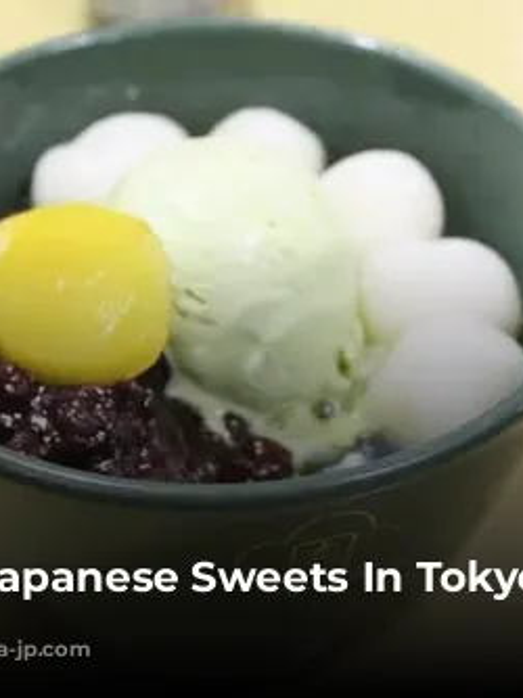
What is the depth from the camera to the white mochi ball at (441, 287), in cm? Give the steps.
Edge pixels: (362, 285), (518, 287)
Physical span across the line of sight ≈ 2.6 cm
Apparent span = sqrt((518 - 362)^2 + (287 - 285)^2) = 156 px
Focal length ≈ 1490 px
Distance from the camera = focal length * physical span / apparent span = 1490 * 2.6 / 156 = 24.8 cm
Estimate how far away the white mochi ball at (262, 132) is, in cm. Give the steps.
Edge pixels: (216, 124), (325, 164)
Physical span across the line of sight ≈ 2.1 cm
Apparent span = sqrt((325 - 216)^2 + (164 - 124)^2) = 116 px
Distance from the camera = focal length * physical span / apparent span = 1490 * 2.1 / 116 = 27.0 cm
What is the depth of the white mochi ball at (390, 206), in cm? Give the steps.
Edge pixels: (327, 195), (441, 195)
Physical span across the line of sight ≈ 2.0 cm
Apparent span = 441 - 327 = 114 px
Distance from the camera = focal length * physical span / apparent span = 1490 * 2.0 / 114 = 26.1 cm
